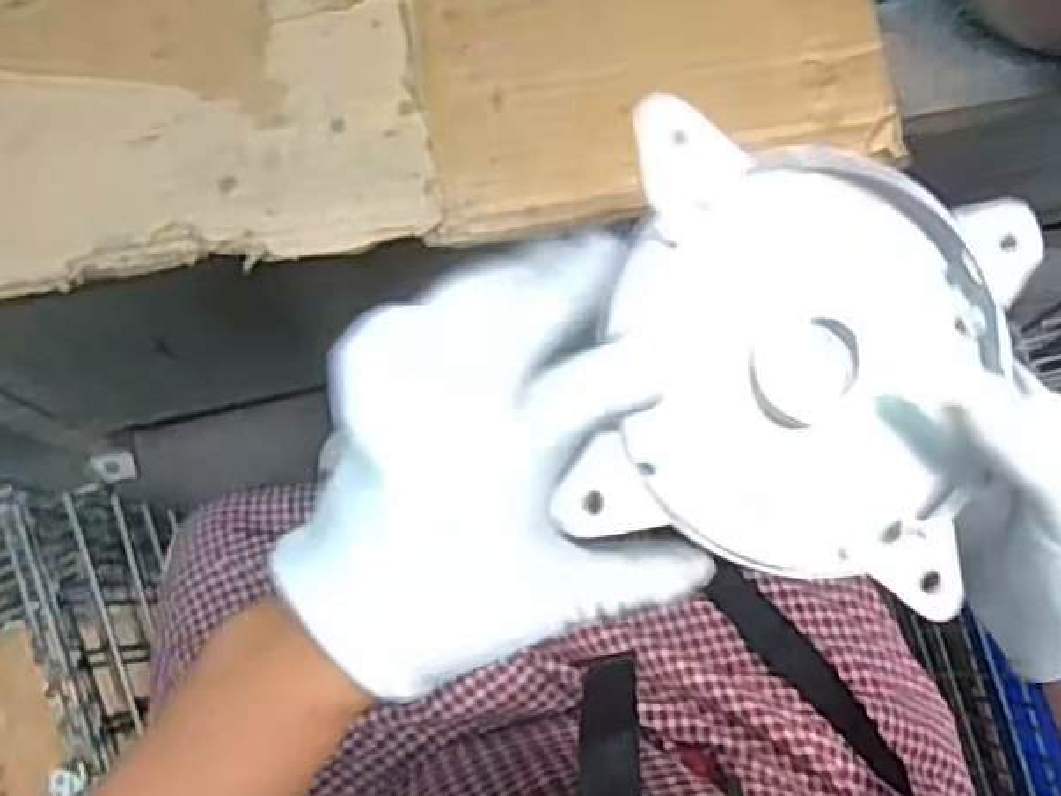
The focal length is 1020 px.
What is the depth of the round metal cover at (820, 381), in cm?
35.1
